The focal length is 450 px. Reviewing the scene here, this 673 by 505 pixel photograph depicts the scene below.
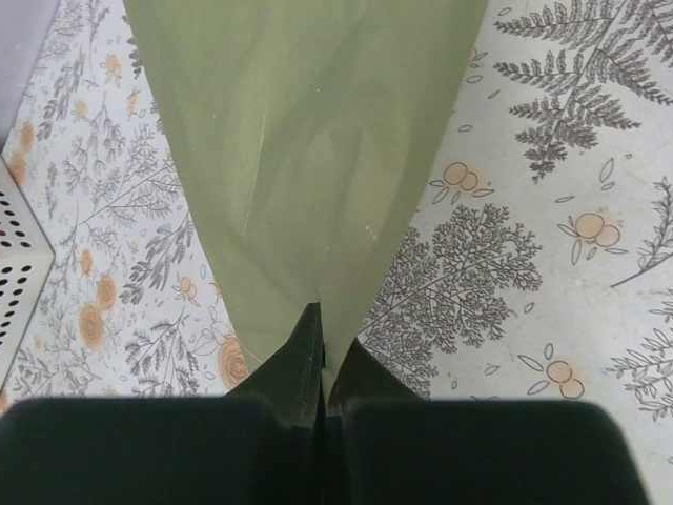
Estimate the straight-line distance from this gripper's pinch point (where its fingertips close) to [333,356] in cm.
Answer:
4.9

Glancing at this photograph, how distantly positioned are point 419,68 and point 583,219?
0.093 meters

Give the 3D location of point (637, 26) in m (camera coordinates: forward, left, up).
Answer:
(0.168, -0.112, 0.084)

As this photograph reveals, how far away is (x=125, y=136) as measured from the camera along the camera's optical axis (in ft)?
1.155

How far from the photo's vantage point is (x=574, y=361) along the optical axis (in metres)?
0.182

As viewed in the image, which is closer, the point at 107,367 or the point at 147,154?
the point at 147,154

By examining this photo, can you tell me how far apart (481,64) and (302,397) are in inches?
7.00

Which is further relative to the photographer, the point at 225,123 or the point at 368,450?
the point at 225,123

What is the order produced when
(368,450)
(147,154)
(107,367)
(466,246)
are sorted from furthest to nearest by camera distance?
(107,367) > (147,154) > (466,246) > (368,450)

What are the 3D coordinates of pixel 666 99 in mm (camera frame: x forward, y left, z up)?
(164, -120, 56)

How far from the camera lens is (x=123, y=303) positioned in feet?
1.182

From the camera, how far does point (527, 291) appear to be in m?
0.192

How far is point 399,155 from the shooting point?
0.206m

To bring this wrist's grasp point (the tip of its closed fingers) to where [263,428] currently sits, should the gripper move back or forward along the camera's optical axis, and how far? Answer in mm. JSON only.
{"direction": "back", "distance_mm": 112}

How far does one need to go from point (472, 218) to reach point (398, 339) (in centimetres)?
7.0

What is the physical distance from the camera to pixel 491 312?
0.200 m

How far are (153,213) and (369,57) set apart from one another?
0.209 m

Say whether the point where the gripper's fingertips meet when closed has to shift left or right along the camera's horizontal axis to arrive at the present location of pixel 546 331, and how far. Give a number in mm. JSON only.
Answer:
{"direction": "right", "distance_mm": 91}

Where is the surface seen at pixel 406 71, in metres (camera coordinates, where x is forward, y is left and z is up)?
(0.199, -0.031, 0.080)

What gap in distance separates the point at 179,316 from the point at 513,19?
0.270 metres

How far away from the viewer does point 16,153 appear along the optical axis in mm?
461

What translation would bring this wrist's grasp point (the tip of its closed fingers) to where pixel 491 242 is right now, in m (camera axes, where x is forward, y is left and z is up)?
(0.051, -0.071, 0.025)

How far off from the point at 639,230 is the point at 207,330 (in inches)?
9.86

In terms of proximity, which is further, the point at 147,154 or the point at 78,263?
the point at 78,263

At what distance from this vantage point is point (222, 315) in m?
0.296

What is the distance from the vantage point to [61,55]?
403 mm

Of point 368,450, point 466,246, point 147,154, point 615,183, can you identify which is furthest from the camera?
point 147,154
